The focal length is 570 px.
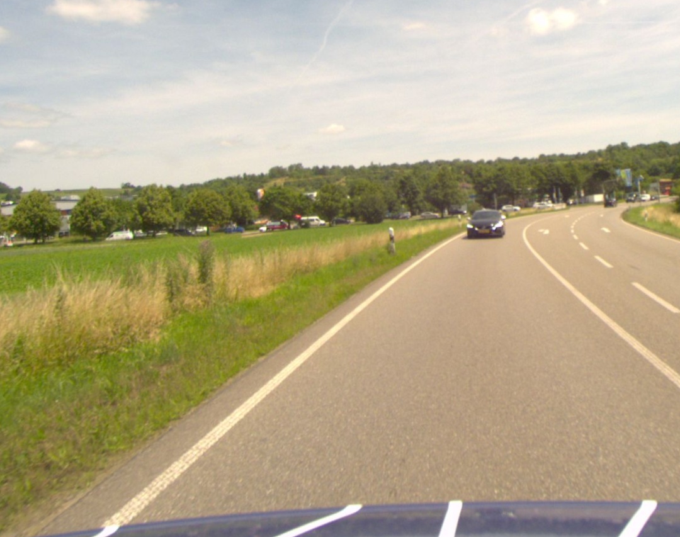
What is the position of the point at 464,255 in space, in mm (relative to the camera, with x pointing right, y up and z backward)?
(4407, 425, -19197)

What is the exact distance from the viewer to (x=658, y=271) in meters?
12.4

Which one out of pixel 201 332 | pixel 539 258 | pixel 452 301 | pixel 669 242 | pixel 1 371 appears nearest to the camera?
pixel 1 371

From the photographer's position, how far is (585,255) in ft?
55.6

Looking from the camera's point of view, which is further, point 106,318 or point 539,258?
point 539,258

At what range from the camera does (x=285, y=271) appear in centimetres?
1335

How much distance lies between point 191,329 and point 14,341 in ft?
6.84

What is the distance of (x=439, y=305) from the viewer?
982 centimetres

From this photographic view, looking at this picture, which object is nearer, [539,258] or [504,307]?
[504,307]

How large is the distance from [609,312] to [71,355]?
22.8ft

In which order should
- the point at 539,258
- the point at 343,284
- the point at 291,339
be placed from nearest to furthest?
the point at 291,339 < the point at 343,284 < the point at 539,258

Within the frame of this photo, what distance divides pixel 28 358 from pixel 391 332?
400 centimetres

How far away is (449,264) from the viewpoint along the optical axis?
16839 millimetres

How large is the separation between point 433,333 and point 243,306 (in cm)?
384

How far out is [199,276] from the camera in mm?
9754

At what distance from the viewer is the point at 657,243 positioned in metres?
20.4

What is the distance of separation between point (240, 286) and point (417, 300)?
312cm

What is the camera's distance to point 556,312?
8.47 metres

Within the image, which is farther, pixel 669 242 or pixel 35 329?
pixel 669 242

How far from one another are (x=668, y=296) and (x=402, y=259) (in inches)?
362

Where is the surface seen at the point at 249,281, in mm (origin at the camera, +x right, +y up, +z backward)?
(-1762, -240, -12979)

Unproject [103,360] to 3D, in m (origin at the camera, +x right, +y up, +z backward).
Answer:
(-2.37, -0.93, -6.83)

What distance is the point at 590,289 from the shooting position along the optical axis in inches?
413
